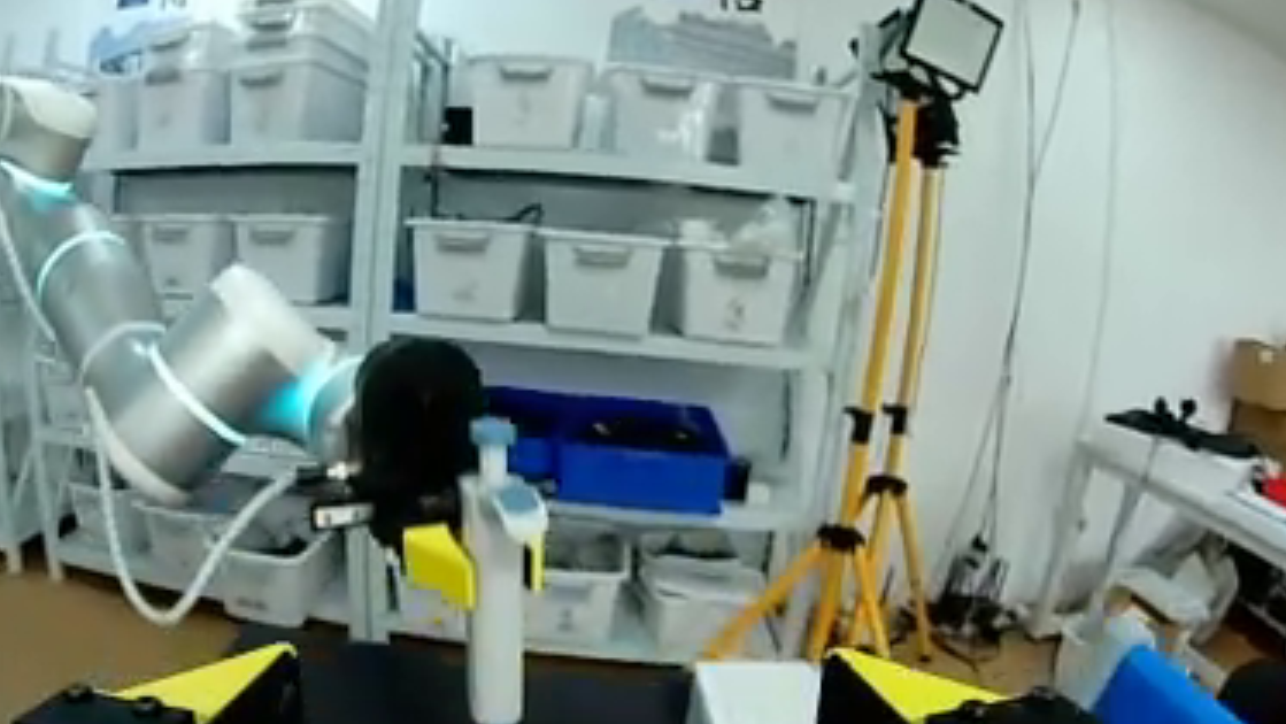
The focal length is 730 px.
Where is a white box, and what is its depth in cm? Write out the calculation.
Position in the image: (601, 277)
Edge pixels: (546, 279), (656, 287)
Apparent span = √((656 - 546)² + (287 - 279)²) = 110 px
Actual span ≈ 25.0 cm
Depth = focal length × actual span / apparent span = 730 × 25.0 / 110 = 165.9 cm
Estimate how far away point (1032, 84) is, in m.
2.006
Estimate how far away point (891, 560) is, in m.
2.289
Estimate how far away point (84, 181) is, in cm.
214.3
